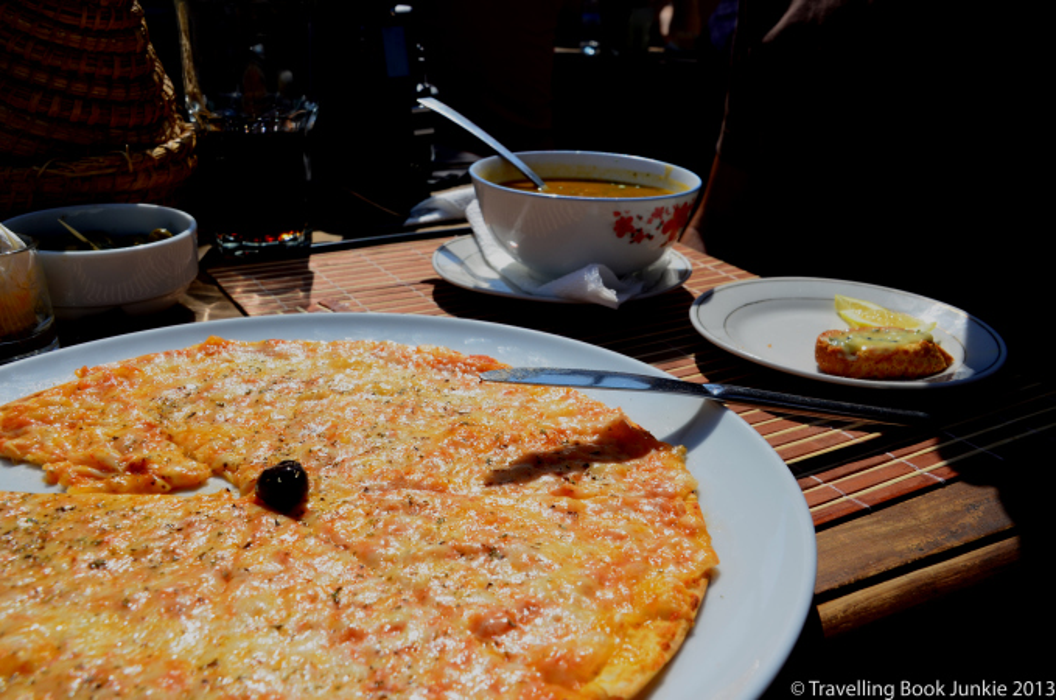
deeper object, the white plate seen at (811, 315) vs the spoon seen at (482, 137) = The spoon
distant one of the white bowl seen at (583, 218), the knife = The white bowl
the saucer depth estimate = 55.9 cm
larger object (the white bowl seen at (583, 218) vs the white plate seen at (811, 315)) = The white plate
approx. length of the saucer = 15.7 cm
